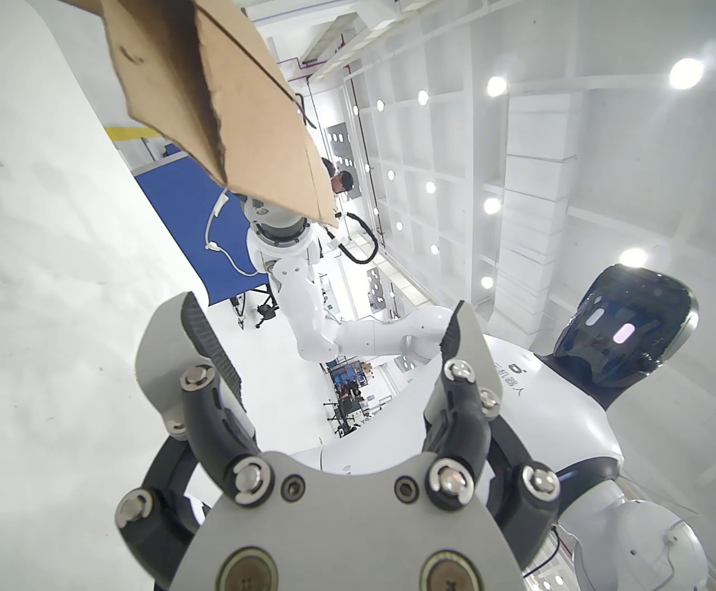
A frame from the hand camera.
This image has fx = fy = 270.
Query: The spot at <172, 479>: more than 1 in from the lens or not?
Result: yes
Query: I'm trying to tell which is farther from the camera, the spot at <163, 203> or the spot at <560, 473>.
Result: the spot at <163, 203>
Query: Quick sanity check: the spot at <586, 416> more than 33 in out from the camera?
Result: no
